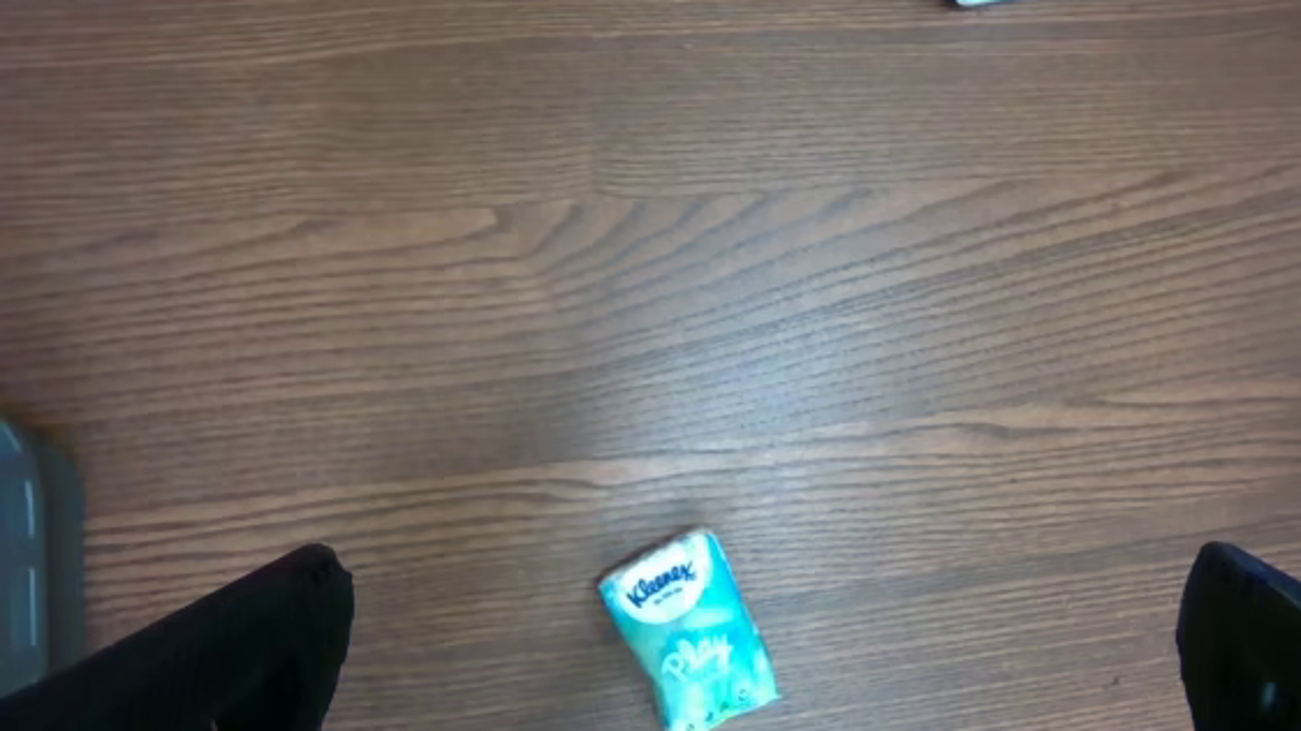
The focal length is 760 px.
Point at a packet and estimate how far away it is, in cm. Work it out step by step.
Pixel: (672, 595)
Edge pixels: (639, 659), (746, 609)
Size in pixels = sqrt((746 - 639)^2 + (659 - 609)^2) = 118 px
Actual size ≈ 4.7 cm
Distance = focal length * actual size / size in pixels = 760 * 4.7 / 118 = 30.3 cm
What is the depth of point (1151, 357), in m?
0.392
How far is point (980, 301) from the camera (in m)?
0.383
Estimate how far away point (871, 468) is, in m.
0.358
